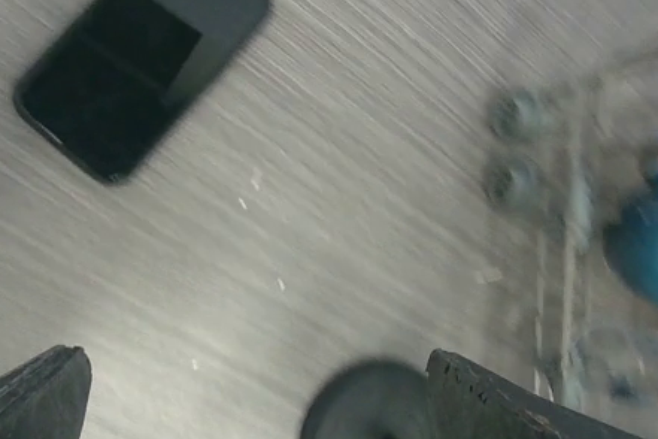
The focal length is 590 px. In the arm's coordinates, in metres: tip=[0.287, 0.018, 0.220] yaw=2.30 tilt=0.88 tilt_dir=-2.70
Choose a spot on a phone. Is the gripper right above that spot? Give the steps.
Phone: pixel (151, 44)
Going straight down, the gripper lands at: (145, 305)
Gap right in the picture ≈ 0.002 m
Gap up in the picture ≈ 0.147 m
Picture right, in the arm's axes = (cos(yaw), sin(yaw)) = (cos(2.30), sin(2.30)) = (-0.666, 0.746)
Picture up, in the arm's axes = (-sin(yaw), cos(yaw)) = (-0.746, -0.666)
Move = gap right × picture right + gap up × picture up = 0.002 × (-0.666, 0.746) + 0.147 × (-0.746, -0.666) = (-0.111, -0.096) m
Target = tip + move = (0.287, 0.018) + (-0.111, -0.096) = (0.176, -0.078) m
Distance to move = √((-0.111)² + (-0.096)²) = 0.147 m
Lined up (within 0.02 m)? 0.147 ≥ 0.02, so no
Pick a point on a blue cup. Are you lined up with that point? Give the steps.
Blue cup: pixel (651, 248)
Going straight down, the gripper lands at: (145, 305)
Gap right in the picture ≈ 0.280 m
Gap up in the picture ≈ 0.033 m
Picture right, in the arm's axes = (cos(yaw), sin(yaw)) = (cos(2.30), sin(2.30)) = (-0.666, 0.746)
Picture up, in the arm's axes = (-sin(yaw), cos(yaw)) = (-0.746, -0.666)
Move = gap right × picture right + gap up × picture up = 0.280 × (-0.666, 0.746) + 0.033 × (-0.746, -0.666) = (-0.211, 0.187) m
Target = tip + move = (0.287, 0.018) + (-0.211, 0.187) = (0.076, 0.205) m
Distance to move = √((-0.211)² + 0.187²) = 0.282 m
Lined up (within 0.02 m)? 0.282 ≥ 0.02, so no
